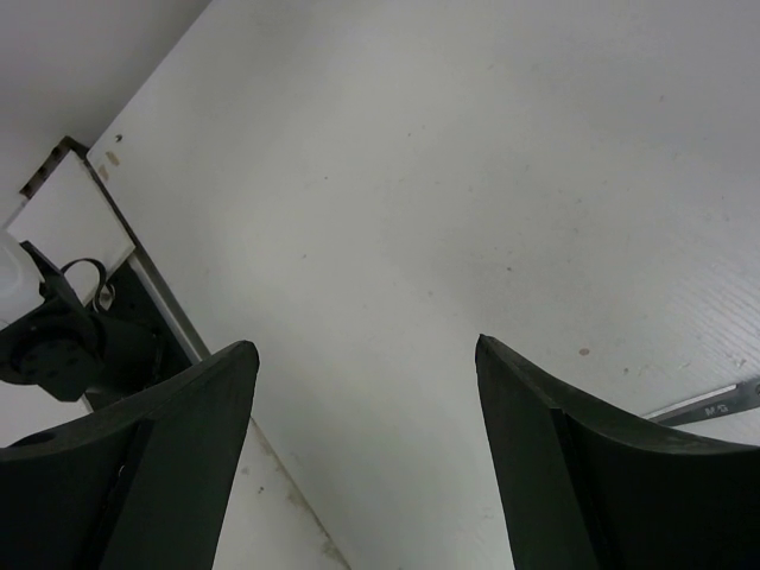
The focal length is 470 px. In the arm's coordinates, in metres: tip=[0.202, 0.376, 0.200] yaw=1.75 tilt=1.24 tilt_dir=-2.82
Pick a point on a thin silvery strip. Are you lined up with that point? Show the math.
Thin silvery strip: at (707, 403)
Where the gripper would land if lowered straight down: (481, 399)
Error right in the picture ~ 0.123 m
Error up in the picture ~ -0.008 m
Picture right, in the arm's axes = (cos(yaw), sin(yaw)) = (cos(1.75), sin(1.75)) = (-0.178, 0.984)
Picture up, in the arm's axes = (-sin(yaw), cos(yaw)) = (-0.984, -0.178)
Move = error right * picture right + error up * picture up = 0.123 * (-0.178, 0.984) + (-0.008) * (-0.984, -0.178) = (-0.014, 0.122) m
Goal = tip + move = (0.202, 0.376) + (-0.014, 0.122) = (0.188, 0.498) m
Distance to move = sqrt((-0.014)**2 + 0.122**2) = 0.123 m
Lined up (within 0.02 m)? 0.123 >= 0.02, so no
